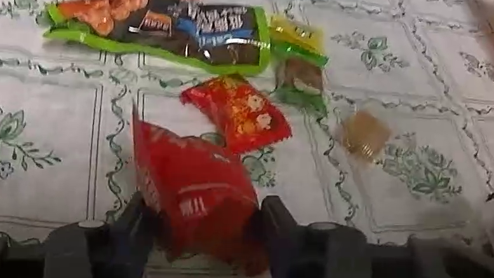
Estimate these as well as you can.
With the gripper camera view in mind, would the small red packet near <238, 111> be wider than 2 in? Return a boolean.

false

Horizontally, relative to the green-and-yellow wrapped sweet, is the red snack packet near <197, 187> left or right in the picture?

left

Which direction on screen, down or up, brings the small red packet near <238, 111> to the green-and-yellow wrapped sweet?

up

